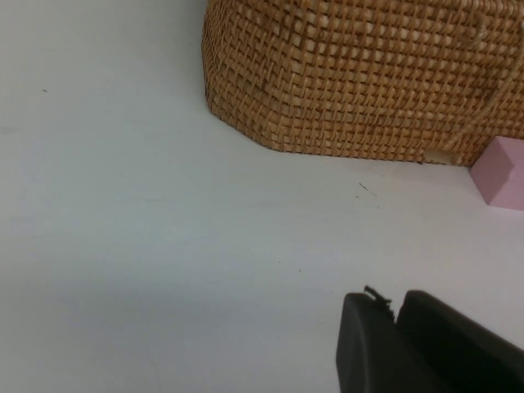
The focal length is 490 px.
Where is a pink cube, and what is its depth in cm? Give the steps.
Pixel: (507, 170)
Endpoints: (506, 137), (506, 207)
Size in the image = 207 - 137 = 70 px
Actual size ≈ 4.7 cm
Distance from the camera = focal length · actual size / size in the image = 490 · 4.7 / 70 = 32.9 cm
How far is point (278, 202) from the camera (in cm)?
30.1
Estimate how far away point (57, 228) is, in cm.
25.6
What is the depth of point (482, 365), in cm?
8.7
